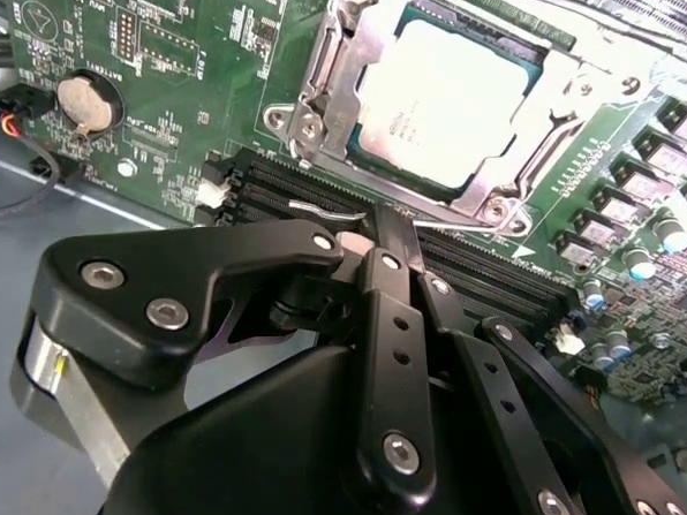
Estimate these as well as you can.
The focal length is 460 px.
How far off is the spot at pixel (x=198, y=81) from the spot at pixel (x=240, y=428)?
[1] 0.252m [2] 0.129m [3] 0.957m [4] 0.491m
2
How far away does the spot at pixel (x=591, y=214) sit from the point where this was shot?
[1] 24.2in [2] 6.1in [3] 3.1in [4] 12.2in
2
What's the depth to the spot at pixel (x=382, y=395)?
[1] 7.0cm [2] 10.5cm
1
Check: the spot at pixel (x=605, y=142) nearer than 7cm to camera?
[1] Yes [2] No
2
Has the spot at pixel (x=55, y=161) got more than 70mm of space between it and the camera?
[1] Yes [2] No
1
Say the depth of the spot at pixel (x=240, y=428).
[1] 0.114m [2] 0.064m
2
